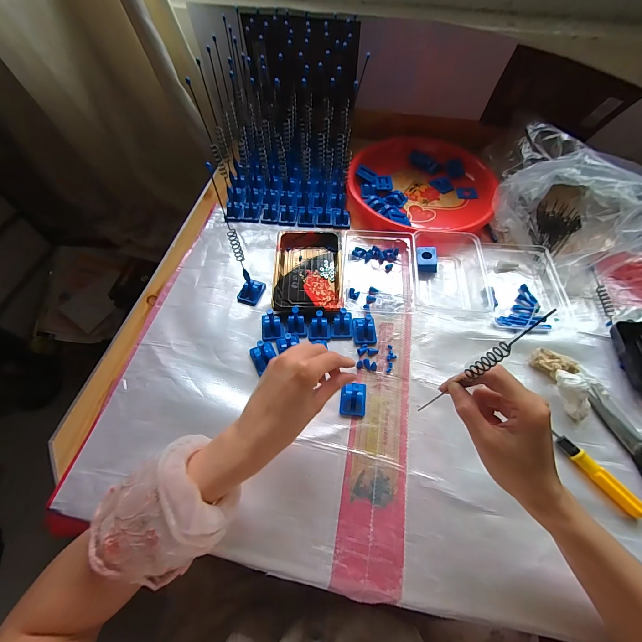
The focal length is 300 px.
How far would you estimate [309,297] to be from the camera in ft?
1.626

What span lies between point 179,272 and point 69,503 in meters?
0.348

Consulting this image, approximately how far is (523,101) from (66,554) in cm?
97.9

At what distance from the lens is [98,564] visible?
24.5cm

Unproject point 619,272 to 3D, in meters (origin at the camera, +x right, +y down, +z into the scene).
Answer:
(0.522, -0.084, 0.524)

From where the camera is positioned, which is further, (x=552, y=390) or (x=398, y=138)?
(x=398, y=138)

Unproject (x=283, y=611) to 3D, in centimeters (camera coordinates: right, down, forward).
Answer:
(-5.2, 40.1, 41.5)

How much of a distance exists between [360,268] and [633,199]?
1.462 ft

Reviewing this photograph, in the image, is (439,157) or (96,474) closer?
(96,474)

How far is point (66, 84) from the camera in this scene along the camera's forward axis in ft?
2.243

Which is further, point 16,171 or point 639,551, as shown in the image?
point 16,171

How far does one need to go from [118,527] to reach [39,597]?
92mm

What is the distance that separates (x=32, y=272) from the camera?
0.970 m

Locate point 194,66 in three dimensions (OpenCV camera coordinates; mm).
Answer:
(-264, -531, 627)

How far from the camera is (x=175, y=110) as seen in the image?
66.2cm

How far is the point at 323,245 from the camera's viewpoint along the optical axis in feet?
1.796

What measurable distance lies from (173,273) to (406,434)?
0.453 m

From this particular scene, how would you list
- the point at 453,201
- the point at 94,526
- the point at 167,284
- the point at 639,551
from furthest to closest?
the point at 453,201
the point at 167,284
the point at 639,551
the point at 94,526

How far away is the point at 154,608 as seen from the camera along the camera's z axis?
1.562 ft

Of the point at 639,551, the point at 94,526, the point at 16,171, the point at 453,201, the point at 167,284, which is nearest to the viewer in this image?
the point at 94,526

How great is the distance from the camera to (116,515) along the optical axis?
0.254 metres

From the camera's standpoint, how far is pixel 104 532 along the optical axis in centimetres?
25.2

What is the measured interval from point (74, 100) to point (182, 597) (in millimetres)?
1052
